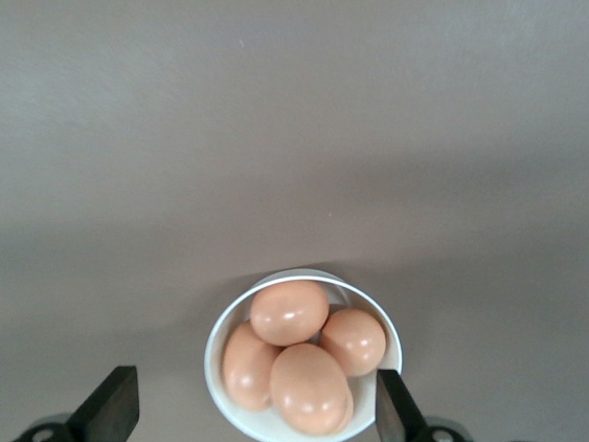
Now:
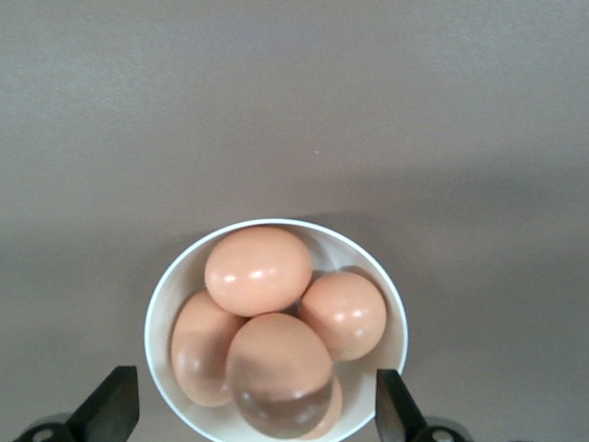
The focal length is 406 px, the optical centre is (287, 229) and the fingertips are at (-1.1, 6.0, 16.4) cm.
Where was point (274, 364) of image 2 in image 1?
[305, 383]
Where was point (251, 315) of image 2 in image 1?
[285, 345]
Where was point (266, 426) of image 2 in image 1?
[302, 428]
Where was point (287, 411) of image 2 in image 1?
[316, 416]
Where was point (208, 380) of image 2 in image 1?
[253, 392]
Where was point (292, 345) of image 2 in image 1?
[317, 369]
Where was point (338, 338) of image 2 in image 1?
[350, 361]
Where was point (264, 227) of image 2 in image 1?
[293, 281]
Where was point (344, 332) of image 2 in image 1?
[354, 356]
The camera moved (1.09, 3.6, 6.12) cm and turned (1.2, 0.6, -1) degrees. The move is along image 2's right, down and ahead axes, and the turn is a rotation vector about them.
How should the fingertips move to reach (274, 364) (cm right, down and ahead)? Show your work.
Same point in image 1: (305, 383)
Lens distortion: small
With the camera's turn undone = (305, 383) rotated by (-1.2, -0.6, 1) degrees = (298, 393)
Disparity in y = 393 - 364 = 29 px
Pixels from centre = 393 - 229 = 164 px
Depth = (focal length × move down - pixels from centre × move ahead) / disparity = (406 × 3.6 - 164 × 6.12) / 29 = (1461.6 - 1003.68) / 29 = 457.92 / 29 = 15.8 cm
Right of the camera = (x - centre x) × depth / focal length = (274 - 287) × 15.8 / 406 = -0.5 cm
Down from the camera = (y - centre y) × depth / focal length = (364 - 229) × 15.8 / 406 = 5.3 cm
Offset = (right, down, depth) - fingertips = (-0.5, 5.3, 15.8) - (-1.1, 6.0, 16.4) = (0.6, -0.7, -0.6) cm
Between the fingers? yes
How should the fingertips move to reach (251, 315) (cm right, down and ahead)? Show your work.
Same point in image 1: (285, 345)
Lens distortion: small
With the camera's turn undone = (285, 345) rotated by (-1.2, -0.6, 1) degrees = (279, 354)
Disparity in y = 354 - 315 = 39 px
Pixels from centre = 354 - 229 = 125 px
Depth = (focal length × move down - pixels from centre × move ahead) / disparity = (406 × 3.6 - 125 × 6.12) / 39 = (1461.6 - 765) / 39 = 696.6 / 39 = 17.9 cm
Right of the camera = (x - centre x) × depth / focal length = (251 - 287) × 17.9 / 406 = -1.6 cm
Down from the camera = (y - centre y) × depth / focal length = (315 - 229) × 17.9 / 406 = 3.8 cm
Offset = (right, down, depth) - fingertips = (-1.6, 3.8, 17.9) - (-1.1, 6.0, 16.4) = (-0.5, -2.2, 1.5) cm
Between the fingers? no
